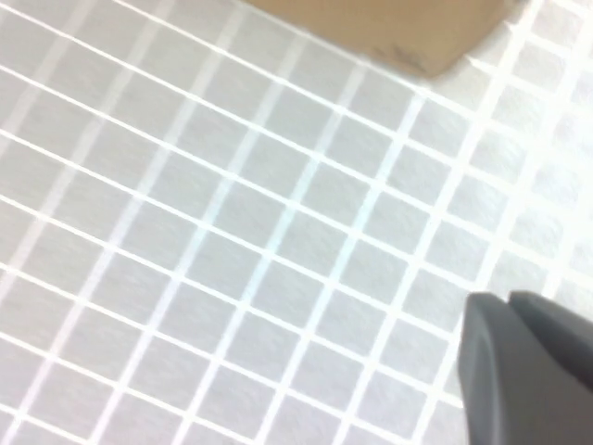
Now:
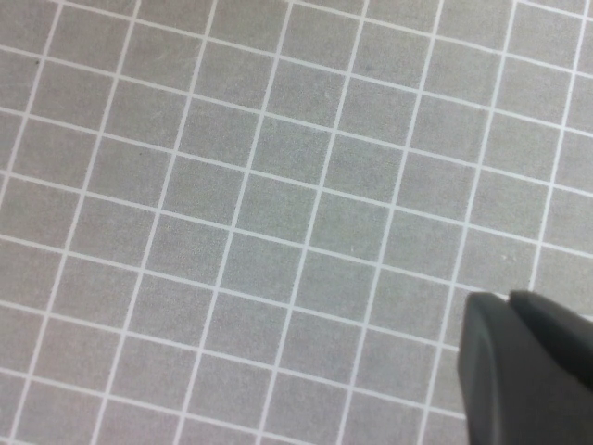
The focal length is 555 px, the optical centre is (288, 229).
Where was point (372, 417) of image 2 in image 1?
out of view
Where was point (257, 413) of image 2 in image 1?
out of view
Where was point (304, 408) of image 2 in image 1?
out of view
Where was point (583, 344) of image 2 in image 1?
on the gripper
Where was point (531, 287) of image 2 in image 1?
hidden
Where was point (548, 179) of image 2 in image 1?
hidden
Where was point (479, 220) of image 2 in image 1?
hidden
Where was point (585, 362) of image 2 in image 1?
on the gripper
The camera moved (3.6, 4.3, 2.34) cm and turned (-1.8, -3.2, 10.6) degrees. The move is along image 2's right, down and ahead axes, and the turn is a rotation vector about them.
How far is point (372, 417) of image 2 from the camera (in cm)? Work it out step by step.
In image 1: out of view, so can't triangulate
Depth by eye ≈ 34.2 cm
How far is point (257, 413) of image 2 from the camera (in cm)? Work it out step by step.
In image 1: out of view, so can't triangulate
Depth by eye ≈ 34.0 cm
